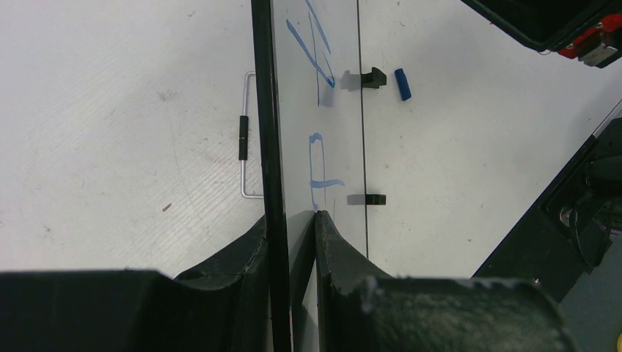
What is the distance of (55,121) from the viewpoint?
0.347 metres

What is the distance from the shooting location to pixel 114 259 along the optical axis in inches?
13.94

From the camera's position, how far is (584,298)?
0.459m

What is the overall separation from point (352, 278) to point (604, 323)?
609 mm

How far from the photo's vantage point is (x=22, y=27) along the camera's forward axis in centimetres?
34.4

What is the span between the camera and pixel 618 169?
1.363 ft

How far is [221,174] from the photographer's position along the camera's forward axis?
376mm

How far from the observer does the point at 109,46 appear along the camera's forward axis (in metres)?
0.358

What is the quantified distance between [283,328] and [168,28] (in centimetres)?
38.4

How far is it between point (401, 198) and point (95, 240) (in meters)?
0.368

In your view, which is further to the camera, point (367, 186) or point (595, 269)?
point (595, 269)

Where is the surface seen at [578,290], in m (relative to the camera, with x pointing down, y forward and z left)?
(0.161, 0.457, -0.393)

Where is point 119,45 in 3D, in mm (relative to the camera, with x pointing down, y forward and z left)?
(-154, 360, 217)

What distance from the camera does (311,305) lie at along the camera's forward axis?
0.414ft

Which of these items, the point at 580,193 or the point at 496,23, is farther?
the point at 580,193

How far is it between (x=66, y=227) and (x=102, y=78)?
0.564 feet

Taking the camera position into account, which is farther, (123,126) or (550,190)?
(550,190)

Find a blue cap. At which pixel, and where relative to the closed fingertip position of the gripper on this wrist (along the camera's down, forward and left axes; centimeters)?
[402,83], offset (-14.2, 26.2, -12.6)
